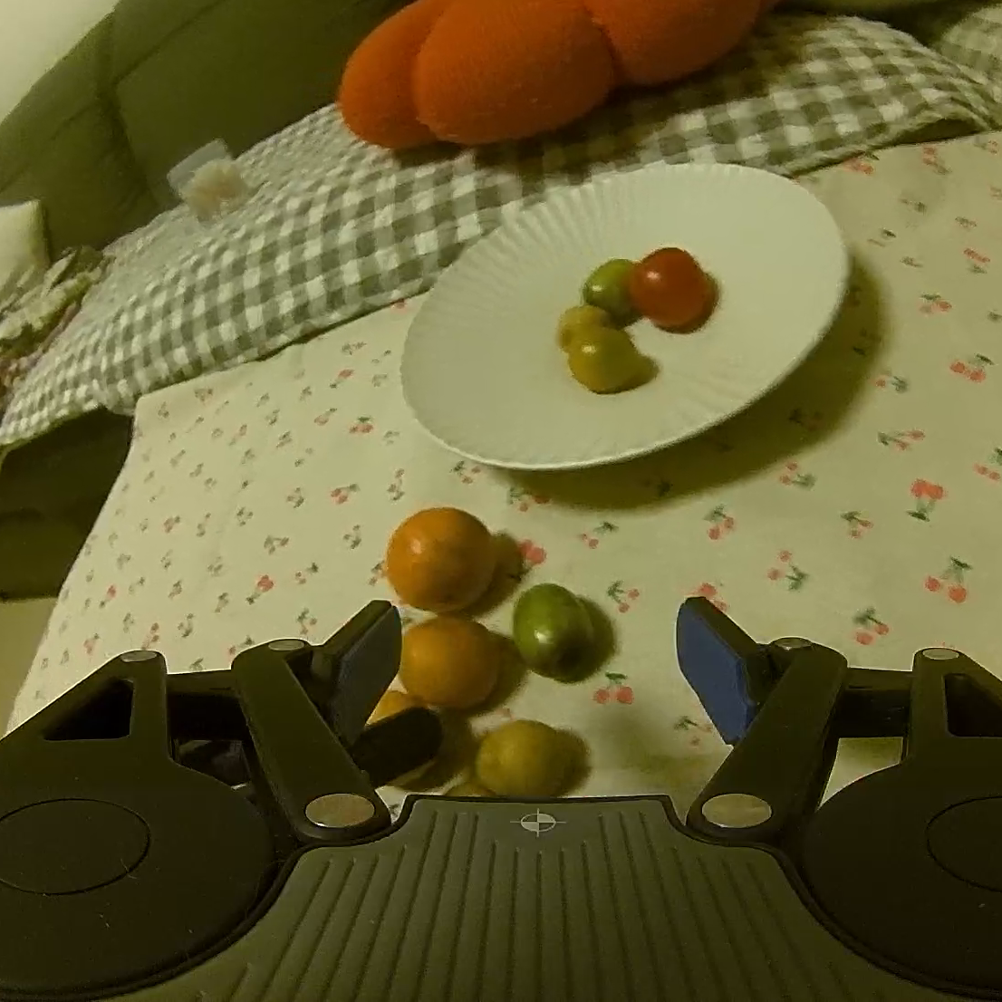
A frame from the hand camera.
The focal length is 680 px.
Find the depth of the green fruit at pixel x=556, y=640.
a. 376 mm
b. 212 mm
b. 212 mm
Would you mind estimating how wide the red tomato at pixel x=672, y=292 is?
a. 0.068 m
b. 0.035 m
b. 0.035 m
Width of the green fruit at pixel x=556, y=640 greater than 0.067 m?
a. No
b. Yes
a. No
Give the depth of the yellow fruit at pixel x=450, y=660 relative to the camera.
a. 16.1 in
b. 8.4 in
b. 8.4 in
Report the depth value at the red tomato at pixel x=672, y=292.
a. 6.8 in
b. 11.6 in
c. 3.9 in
b. 11.6 in
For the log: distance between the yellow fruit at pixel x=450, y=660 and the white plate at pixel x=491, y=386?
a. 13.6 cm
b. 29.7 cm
a. 13.6 cm
